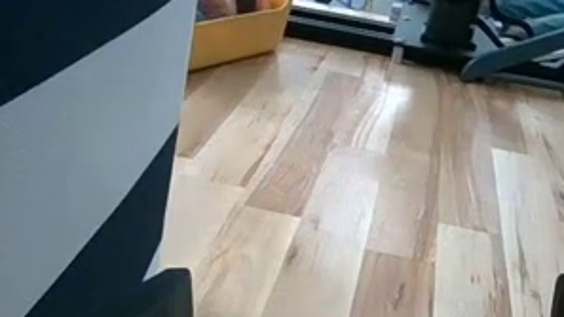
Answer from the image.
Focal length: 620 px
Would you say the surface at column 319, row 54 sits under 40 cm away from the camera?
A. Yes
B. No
B. No
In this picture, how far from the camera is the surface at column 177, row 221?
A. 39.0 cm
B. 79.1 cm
A. 39.0 cm
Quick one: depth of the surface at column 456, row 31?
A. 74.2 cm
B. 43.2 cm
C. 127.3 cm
A. 74.2 cm
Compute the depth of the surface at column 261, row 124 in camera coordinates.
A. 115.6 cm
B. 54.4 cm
B. 54.4 cm
